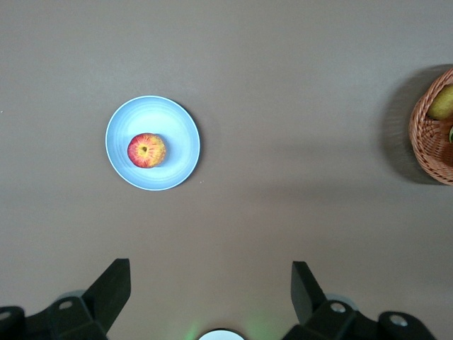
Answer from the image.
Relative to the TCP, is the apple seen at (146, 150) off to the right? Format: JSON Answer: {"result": false}
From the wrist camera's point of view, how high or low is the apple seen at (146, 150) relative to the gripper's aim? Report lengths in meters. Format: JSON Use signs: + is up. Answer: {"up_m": 0.07}
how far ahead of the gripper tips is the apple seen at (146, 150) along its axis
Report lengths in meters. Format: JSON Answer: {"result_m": 0.37}
